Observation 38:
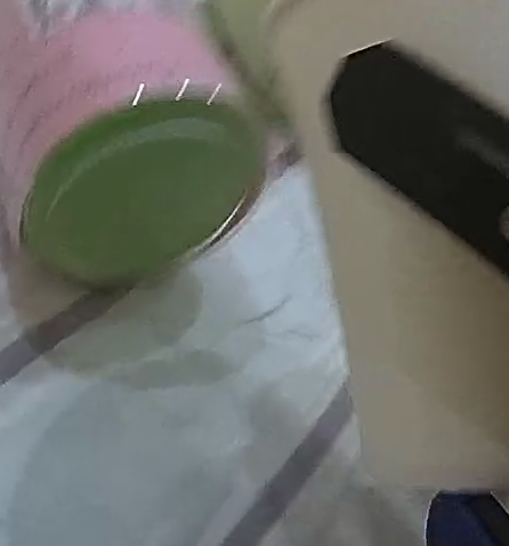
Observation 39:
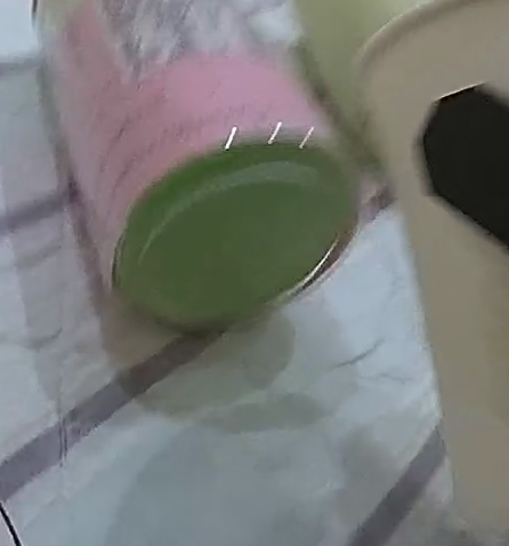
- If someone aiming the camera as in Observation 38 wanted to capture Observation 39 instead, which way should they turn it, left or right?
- Left.
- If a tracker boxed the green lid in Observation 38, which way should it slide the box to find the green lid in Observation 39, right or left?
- Right.
